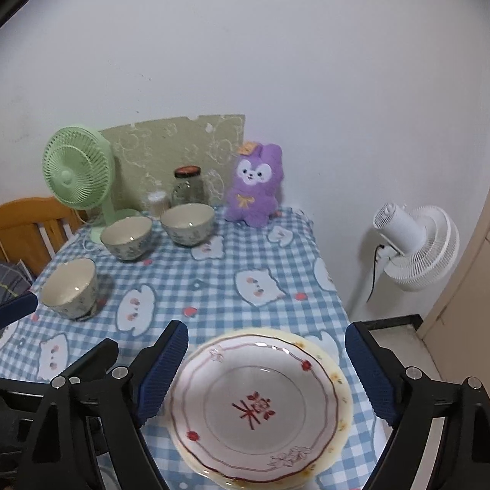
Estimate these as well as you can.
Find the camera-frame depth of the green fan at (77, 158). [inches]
~13.4 in
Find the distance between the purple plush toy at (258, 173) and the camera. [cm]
~55.8 cm
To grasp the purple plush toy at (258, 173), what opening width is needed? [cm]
~11.7 cm
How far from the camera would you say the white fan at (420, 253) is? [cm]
~58.2 cm
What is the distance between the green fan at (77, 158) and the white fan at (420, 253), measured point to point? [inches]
~35.4 in
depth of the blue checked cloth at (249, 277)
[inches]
~17.9 in
